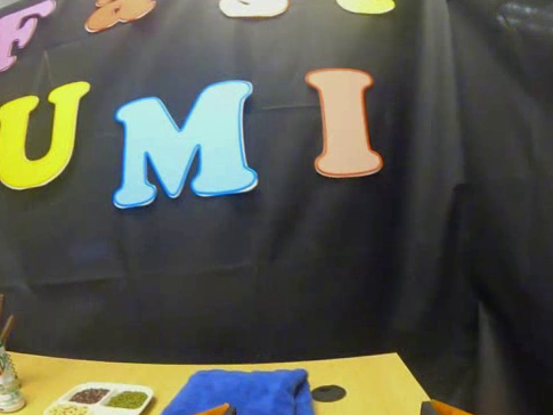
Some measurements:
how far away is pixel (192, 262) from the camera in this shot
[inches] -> 23.6 inches
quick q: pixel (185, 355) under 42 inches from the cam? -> yes
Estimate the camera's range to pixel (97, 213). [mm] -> 619 millimetres
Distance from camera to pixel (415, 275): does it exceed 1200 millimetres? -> no
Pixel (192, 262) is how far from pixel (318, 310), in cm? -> 22.7 centimetres
